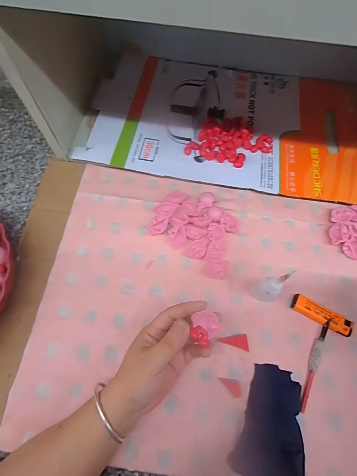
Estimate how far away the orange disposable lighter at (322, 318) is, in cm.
32.9
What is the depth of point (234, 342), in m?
0.313
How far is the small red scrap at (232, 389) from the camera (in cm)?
29.7
